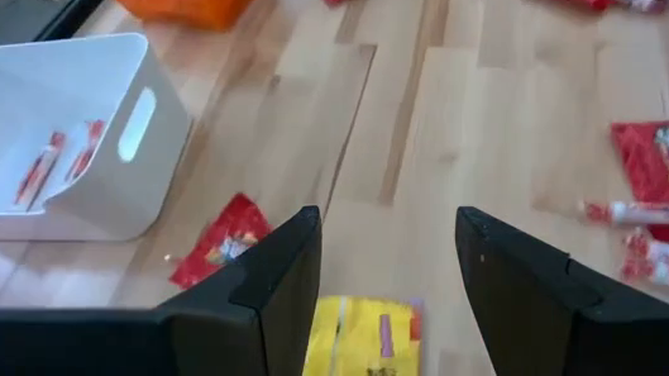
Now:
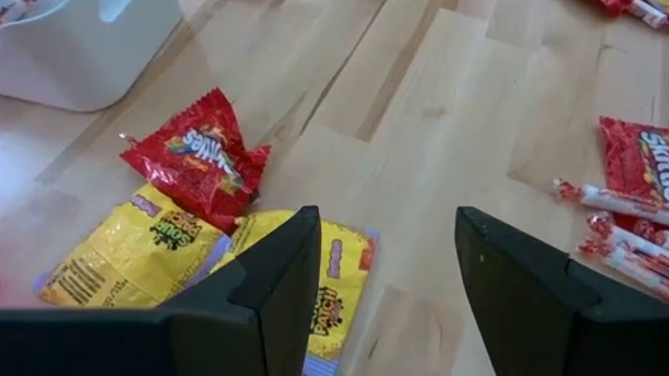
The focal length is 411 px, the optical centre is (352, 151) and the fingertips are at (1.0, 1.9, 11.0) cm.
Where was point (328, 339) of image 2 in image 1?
out of view
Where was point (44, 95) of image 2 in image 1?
[91, 234]
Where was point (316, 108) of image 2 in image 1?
[335, 182]
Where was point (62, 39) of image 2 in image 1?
[95, 192]
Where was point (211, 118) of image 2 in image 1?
[242, 222]
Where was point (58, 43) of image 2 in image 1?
[92, 196]
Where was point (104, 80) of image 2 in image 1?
[136, 208]
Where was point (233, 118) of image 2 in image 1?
[260, 216]
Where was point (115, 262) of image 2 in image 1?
out of view
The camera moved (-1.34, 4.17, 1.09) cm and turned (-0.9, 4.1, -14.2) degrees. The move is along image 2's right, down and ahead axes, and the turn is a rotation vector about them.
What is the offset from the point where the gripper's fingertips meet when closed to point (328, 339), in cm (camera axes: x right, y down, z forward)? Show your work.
Same point in image 1: out of view, so can't triangulate
Depth by eye ≈ 19.7 cm
Right of the camera = (x - centre x) × depth / focal length = (328 - 352) × 19.7 / 411 = -1.2 cm
Down from the camera = (y - centre y) × depth / focal length = (339 - 151) × 19.7 / 411 = 9.0 cm
Offset = (right, down, depth) - fingertips = (-1.2, 9.0, 19.7) - (1.0, 1.9, 11.0) = (-2.2, 7.1, 8.7) cm
Between the fingers? no
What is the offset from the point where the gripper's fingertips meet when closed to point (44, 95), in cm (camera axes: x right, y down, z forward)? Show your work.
Same point in image 1: (91, 234)
Lens distortion: small
With the camera's turn undone = (91, 234) rotated by (0.9, -4.1, 14.2) degrees = (36, 158)
Shift in y = 158 - 95 = 63 px
Pixels from centre = 158 - 151 = 7 px
Depth = (focal length × move down - pixels from centre × move ahead) / shift = (411 × 4.17 - 7 × 1.09) / 63 = (1713.87 - 7.63) / 63 = 1706.24 / 63 = 27.1 cm
Right of the camera ≈ -20.6 cm
Down from the camera ≈ -3.7 cm
Offset = (right, down, depth) - fingertips = (-20.6, -3.7, 27.1) - (1.0, 1.9, 11.0) = (-21.6, -5.6, 16.1) cm
Between the fingers? no
